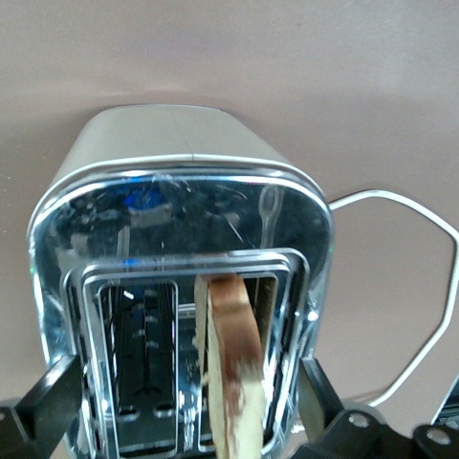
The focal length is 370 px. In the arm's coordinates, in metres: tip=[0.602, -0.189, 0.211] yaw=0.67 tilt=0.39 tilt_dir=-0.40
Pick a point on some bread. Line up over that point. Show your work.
Bread: pixel (227, 327)
Where the gripper would land: (183, 318)
Gap right in the picture ~ 0.017 m
Gap up in the picture ~ 0.012 m (measured in the arm's xy plane; from this camera angle, the point appears below the landing spot)
Picture right, in the arm's axes = (cos(yaw), sin(yaw)) = (cos(0.67), sin(0.67)) = (0.784, 0.621)
Picture up, in the arm's axes = (-sin(yaw), cos(yaw)) = (-0.621, 0.784)
Move = gap right * picture right + gap up * picture up = 0.017 * (0.784, 0.621) + 0.012 * (-0.621, 0.784) = (0.006, 0.020) m
New position = tip + move = (0.602, -0.189) + (0.006, 0.020) = (0.608, -0.169) m
Length of the move = sqrt(0.006**2 + 0.020**2) = 0.021 m
Lined up already (within 0.02 m)? 0.021 >= 0.02, so no
